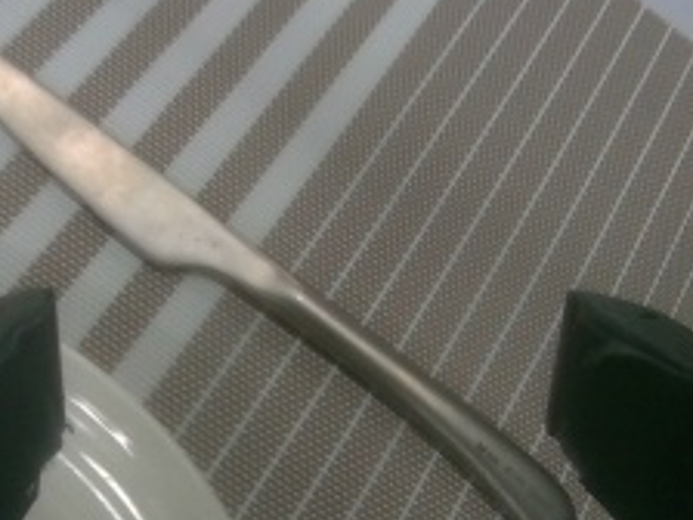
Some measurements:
Question: How far is the knife at (x=236, y=264) from me, looking through this camera? (Unit: millimetres) Leave out the unit.
Answer: 191

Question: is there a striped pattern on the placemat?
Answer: yes, the placemat has light stripes across it.

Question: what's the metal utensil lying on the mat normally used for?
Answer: cutting or spreading food

Question: Estimate the true distance between the spot at (x=453, y=20) and the knife at (x=236, y=264). (Unit: millimetres) Leave out the unit.
Answer: 120

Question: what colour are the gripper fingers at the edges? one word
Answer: black

